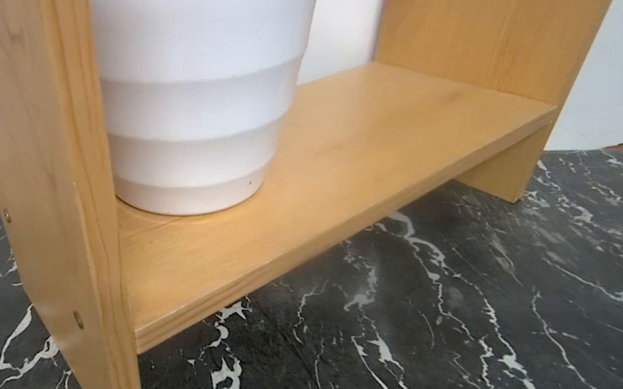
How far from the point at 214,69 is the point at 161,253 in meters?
0.077

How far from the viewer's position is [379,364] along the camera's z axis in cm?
25.9

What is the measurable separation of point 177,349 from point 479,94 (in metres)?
0.292

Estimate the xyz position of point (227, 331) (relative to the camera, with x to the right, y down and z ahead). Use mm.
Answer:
(-49, 77, 259)

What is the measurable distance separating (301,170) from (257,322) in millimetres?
90

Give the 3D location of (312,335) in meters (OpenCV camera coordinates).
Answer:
(0.000, 0.078, 0.268)

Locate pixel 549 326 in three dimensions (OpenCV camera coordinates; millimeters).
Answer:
(132, 75, 306)

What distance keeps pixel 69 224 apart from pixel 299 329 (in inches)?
6.79

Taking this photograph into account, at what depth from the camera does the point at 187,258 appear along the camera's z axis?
7.60 inches

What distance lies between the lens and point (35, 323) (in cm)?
23.6

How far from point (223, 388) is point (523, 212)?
28.7 centimetres

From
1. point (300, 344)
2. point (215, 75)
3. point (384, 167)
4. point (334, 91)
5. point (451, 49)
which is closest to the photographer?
point (215, 75)

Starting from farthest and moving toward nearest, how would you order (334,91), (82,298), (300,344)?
(334,91)
(300,344)
(82,298)

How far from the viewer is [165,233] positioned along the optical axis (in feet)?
0.676

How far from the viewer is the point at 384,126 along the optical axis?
0.339 meters

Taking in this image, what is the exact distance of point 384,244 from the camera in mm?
355

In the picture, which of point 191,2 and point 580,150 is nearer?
point 191,2

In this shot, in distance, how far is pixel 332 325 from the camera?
278 mm

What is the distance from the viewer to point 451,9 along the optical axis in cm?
41.4

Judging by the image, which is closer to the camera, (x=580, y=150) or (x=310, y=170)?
(x=310, y=170)

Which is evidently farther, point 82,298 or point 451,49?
point 451,49

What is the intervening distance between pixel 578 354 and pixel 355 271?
0.399 feet

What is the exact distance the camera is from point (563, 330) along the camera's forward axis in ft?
1.001
